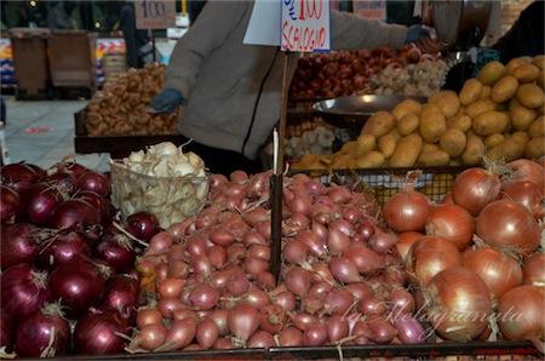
Question: In the real world, how wide is the basket of garlic @ 160,183?
Answer: 0.17 m

Question: please estimate depth for the basket of garlic @ 160,183
Answer: 2.02 m

Question: What depth would a depth sensor at the camera report for the wire mesh crate @ 393,181?
Answer: 2.23 m

